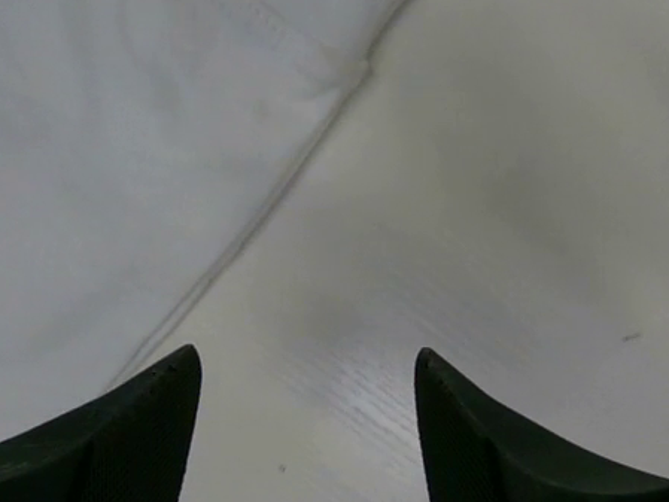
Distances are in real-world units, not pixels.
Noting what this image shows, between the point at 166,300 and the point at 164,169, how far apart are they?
5.5 centimetres

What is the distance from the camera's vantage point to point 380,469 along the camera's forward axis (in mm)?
262

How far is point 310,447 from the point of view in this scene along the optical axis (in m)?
0.259

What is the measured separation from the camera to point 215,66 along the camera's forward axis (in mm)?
198

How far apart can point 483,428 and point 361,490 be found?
0.643 feet

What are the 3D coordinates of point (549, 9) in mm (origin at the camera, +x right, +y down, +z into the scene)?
(71, -79, 197)

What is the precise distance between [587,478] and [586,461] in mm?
11

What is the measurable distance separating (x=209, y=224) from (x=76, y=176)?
0.051 metres

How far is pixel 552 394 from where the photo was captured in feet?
0.811

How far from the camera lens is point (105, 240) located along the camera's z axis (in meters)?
0.224

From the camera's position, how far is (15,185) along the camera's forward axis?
217mm

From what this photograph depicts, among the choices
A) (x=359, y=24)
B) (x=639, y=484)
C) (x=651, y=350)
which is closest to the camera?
(x=639, y=484)

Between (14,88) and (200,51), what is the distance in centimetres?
6.8

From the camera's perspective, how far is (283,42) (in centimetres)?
19.6

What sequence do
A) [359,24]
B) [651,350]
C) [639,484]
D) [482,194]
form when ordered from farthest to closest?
[651,350]
[482,194]
[359,24]
[639,484]

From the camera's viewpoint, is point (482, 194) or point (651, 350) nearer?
point (482, 194)

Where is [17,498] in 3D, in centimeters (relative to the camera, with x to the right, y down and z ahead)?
(-3.4, 2.7, 6.0)

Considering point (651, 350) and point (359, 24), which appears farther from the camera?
point (651, 350)

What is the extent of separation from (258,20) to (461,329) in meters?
0.139

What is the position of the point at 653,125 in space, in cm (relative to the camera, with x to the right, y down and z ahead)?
(11.3, -4.4, 20.9)

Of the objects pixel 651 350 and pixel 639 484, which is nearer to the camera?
pixel 639 484

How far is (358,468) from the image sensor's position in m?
0.262

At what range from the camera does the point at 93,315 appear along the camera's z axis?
23.7cm
